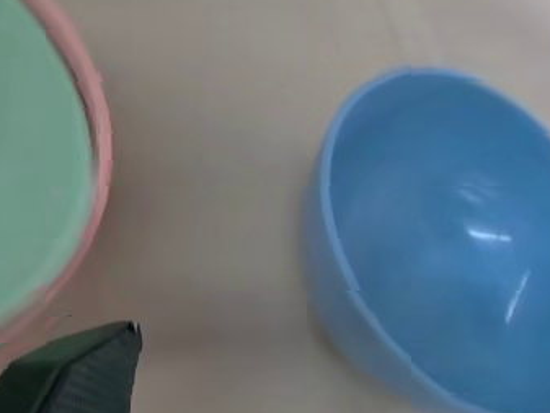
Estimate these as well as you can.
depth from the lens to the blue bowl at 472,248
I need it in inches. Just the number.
10.9
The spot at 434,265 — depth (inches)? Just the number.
10.6
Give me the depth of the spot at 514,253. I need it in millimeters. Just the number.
278
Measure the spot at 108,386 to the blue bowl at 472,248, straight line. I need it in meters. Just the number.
0.220
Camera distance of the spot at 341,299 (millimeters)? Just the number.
187
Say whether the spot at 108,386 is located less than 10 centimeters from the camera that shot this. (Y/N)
Y
